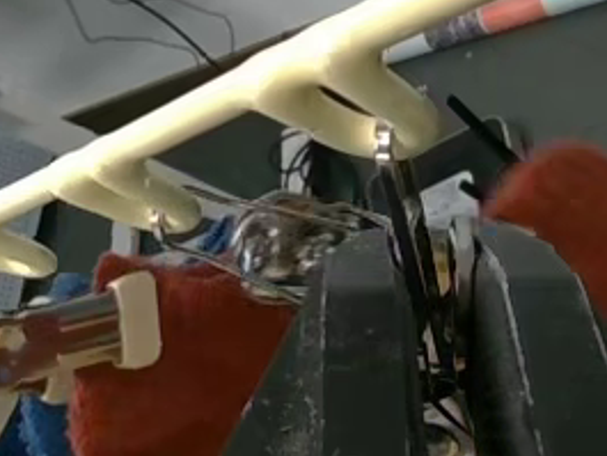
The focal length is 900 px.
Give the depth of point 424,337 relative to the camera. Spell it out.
Ten centimetres
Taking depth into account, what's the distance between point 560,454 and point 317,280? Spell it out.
Three centimetres
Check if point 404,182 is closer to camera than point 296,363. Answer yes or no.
No
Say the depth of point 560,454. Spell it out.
Seven centimetres
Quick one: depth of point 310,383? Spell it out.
Seven centimetres
